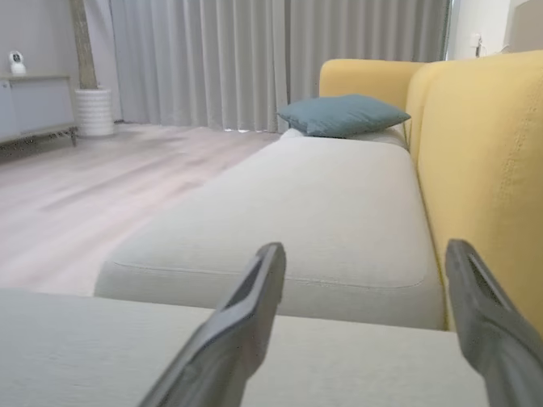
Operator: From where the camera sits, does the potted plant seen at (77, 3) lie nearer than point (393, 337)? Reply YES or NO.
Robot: NO
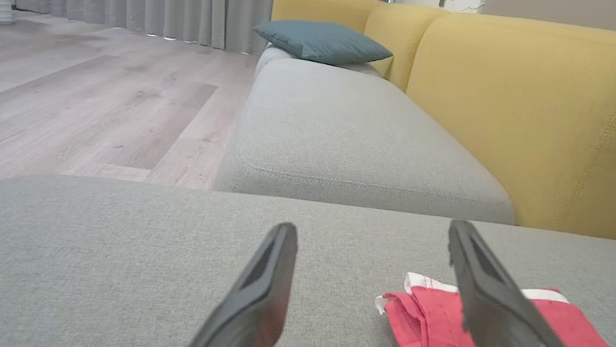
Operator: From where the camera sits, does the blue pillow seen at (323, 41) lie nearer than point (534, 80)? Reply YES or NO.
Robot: NO
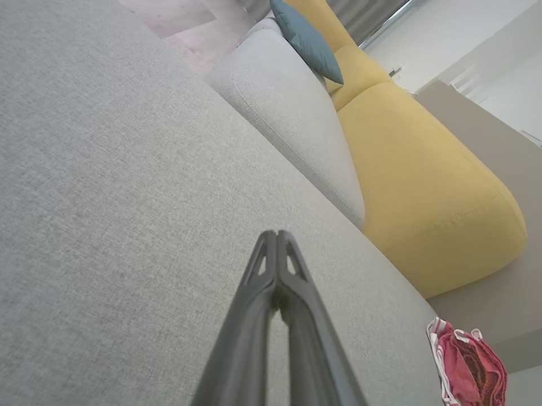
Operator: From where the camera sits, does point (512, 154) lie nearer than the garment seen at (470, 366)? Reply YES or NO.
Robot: NO
